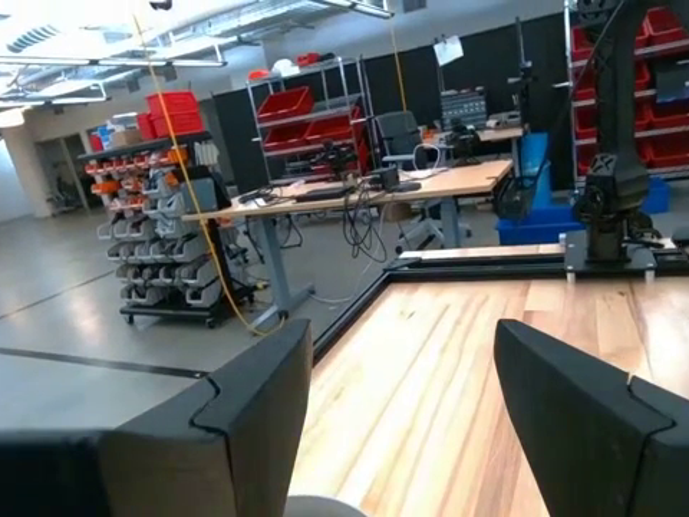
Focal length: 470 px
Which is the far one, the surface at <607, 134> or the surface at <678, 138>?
The surface at <678, 138>.

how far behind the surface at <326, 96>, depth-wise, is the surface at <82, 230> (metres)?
0.93 m.

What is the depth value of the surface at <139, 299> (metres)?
3.45 m.

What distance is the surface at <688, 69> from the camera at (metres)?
3.56 m.

